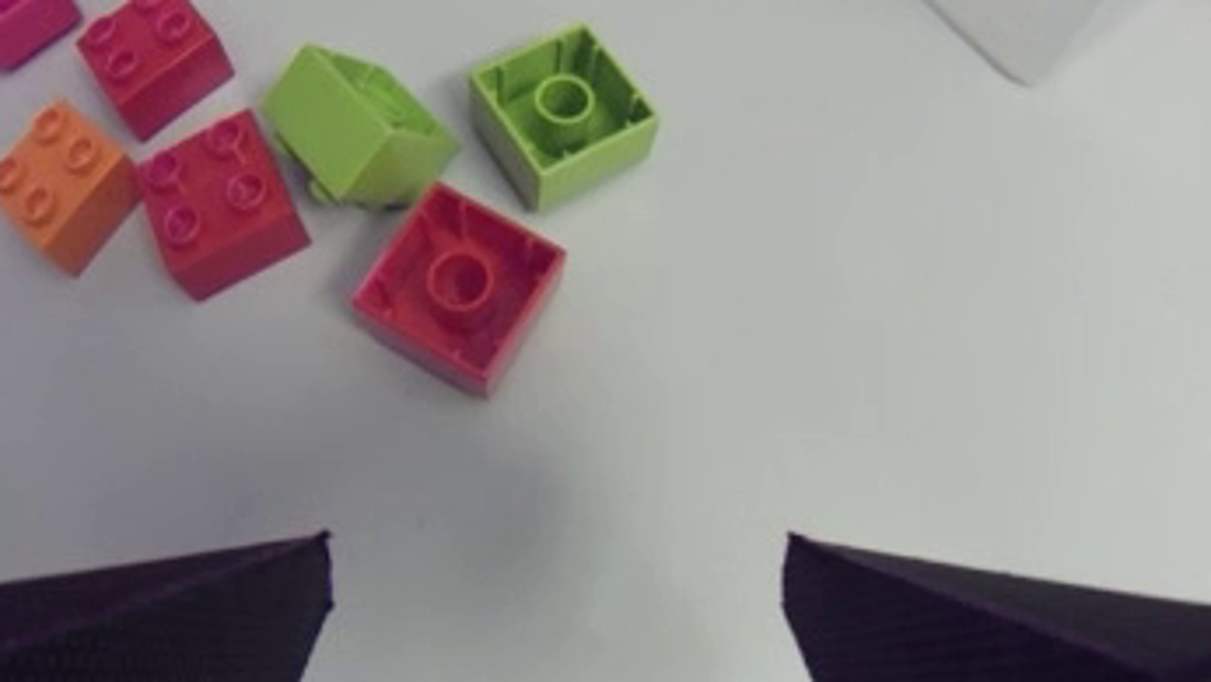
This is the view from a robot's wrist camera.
1. How far is the red brick at pixel (460,288) away from the lime brick at pixel (568,106) (centimeters)?
approximately 5.1cm
2. How much jaw opening does the red brick at pixel (460,288) require (centimeters)?
approximately 3.3cm
